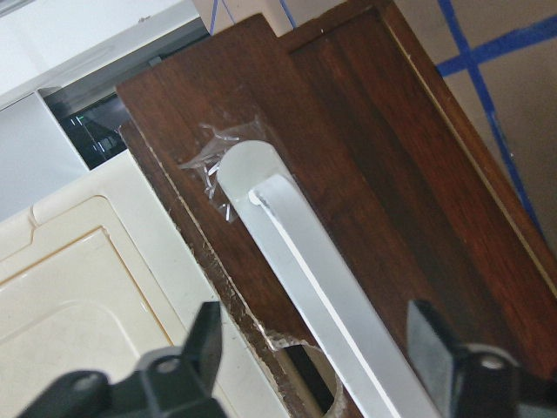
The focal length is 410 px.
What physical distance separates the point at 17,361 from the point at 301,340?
0.177m

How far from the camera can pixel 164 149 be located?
0.199 metres

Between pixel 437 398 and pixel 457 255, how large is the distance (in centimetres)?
16.6

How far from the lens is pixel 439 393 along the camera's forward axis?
0.116 m

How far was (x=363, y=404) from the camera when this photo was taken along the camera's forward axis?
16.7 cm

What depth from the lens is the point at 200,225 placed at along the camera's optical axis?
20.5cm

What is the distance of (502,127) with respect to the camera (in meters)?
0.254

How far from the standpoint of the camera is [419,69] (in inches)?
10.90

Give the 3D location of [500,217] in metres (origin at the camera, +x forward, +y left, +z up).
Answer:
(0.273, -0.145, -0.007)

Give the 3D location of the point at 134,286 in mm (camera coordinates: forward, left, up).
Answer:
(256, 95, -49)

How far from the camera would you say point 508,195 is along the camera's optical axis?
27.4 cm

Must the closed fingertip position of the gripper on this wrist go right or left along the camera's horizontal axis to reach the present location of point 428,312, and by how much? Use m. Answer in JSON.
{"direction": "right", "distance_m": 0.034}

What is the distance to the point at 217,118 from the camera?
20.1cm

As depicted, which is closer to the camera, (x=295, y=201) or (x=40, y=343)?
(x=295, y=201)

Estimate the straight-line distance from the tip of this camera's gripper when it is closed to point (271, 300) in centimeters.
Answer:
5.1

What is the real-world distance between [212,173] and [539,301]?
9.05 inches

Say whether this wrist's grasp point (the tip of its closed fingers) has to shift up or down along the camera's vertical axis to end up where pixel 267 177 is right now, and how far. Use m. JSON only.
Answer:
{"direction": "up", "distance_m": 0.052}

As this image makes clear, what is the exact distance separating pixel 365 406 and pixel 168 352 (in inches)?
3.88

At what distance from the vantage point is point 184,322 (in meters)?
0.256

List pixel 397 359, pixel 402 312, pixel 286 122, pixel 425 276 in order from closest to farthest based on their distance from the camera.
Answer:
pixel 397 359 < pixel 286 122 < pixel 402 312 < pixel 425 276

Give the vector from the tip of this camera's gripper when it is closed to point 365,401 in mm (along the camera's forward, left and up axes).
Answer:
(7, -21, -41)

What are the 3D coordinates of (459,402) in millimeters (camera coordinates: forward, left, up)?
(80, -34, -39)

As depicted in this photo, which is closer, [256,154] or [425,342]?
[425,342]

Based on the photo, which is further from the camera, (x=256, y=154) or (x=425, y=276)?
(x=425, y=276)

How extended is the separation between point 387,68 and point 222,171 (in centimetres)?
15.6

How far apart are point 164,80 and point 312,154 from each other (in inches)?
3.22

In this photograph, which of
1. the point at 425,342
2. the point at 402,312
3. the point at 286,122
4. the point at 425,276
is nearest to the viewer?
the point at 425,342
